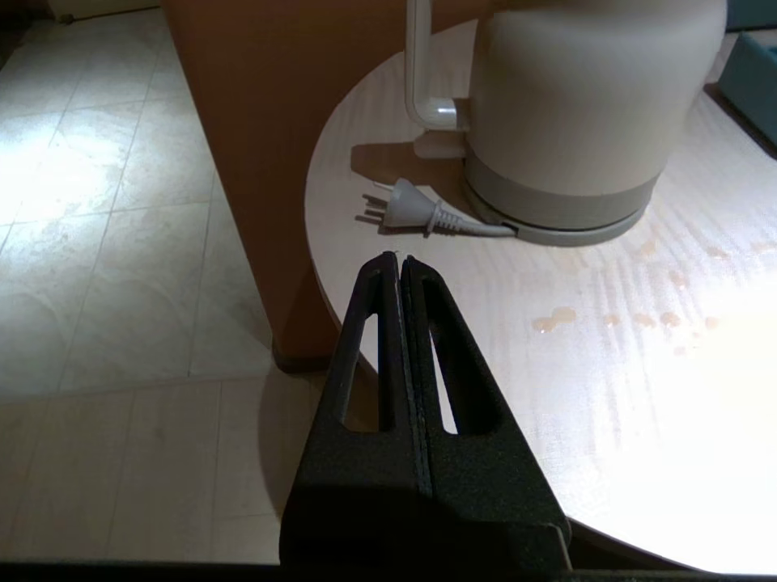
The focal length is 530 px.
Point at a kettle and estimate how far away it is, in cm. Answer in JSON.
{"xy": [590, 71], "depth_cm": 29.8}
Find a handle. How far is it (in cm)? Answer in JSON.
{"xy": [432, 110], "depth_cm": 37.2}
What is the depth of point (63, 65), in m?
2.301
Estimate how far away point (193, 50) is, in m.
0.663
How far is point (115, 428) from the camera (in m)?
1.217
